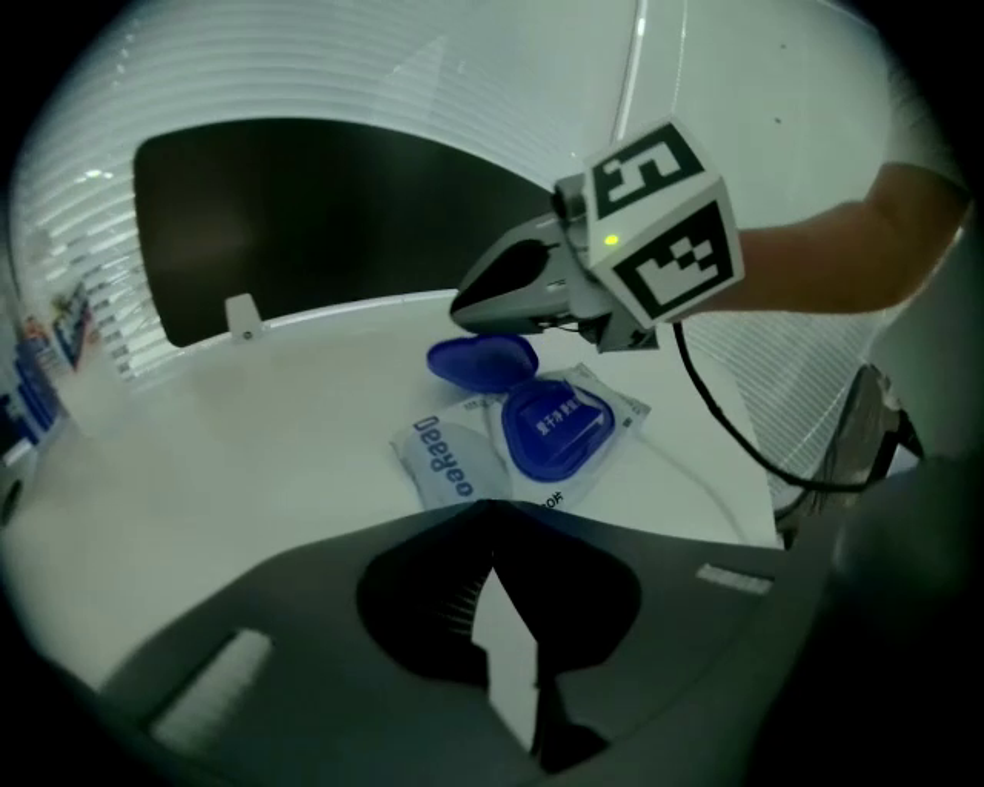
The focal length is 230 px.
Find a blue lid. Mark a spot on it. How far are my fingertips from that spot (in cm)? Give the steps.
Where the fingertips would meet: at (509, 497), depth ≈ 11.0 cm
Blue lid: at (483, 365), depth ≈ 18.6 cm
Forward = object depth − fingertip depth = 18.6 − 11.0 = 7.6 cm
Right of the fingertips ≈ -1.6 cm
Down from the fingertips ≈ -7.4 cm
Distance = √(forward² + right² + down²) = √(7.6² + (-1.6)² + (-7.4)²) = 10.7 cm
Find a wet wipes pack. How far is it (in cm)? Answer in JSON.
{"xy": [531, 438], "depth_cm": 15.3}
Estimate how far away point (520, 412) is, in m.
0.165
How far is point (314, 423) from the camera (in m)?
0.149
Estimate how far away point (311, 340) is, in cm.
22.7
